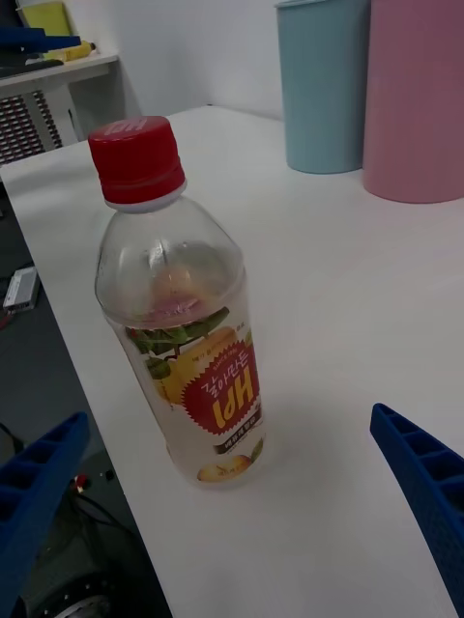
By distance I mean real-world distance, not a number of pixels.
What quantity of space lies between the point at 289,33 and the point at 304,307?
400 millimetres

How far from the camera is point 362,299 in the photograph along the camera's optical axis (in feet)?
1.180

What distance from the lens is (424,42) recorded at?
38.4 centimetres

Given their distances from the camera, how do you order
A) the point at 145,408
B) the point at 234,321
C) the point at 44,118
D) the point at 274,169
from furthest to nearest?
the point at 44,118 → the point at 274,169 → the point at 145,408 → the point at 234,321

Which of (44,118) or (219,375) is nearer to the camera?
(219,375)

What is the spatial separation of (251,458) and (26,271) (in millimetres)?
2117

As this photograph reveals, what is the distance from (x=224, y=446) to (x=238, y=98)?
98.9 centimetres

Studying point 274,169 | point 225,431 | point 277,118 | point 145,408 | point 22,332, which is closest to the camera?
point 225,431

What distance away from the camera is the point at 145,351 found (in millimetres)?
165

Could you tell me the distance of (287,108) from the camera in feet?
1.920

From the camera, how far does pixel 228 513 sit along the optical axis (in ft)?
0.751

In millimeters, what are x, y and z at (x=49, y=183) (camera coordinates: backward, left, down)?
(-769, 363, -261)

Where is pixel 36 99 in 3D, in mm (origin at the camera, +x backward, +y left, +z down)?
(-2492, 1273, -1410)

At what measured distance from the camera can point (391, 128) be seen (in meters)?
0.457

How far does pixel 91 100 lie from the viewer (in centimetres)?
218.9

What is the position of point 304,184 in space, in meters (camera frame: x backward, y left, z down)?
(-0.580, -0.118, -0.194)

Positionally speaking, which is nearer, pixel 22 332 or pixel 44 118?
pixel 22 332

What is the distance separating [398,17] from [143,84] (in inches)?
51.69

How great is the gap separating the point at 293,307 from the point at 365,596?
0.230 meters

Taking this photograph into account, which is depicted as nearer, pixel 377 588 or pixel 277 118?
pixel 377 588

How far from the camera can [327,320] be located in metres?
0.346

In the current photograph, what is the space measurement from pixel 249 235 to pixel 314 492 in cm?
33.0

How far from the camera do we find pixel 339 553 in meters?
0.204
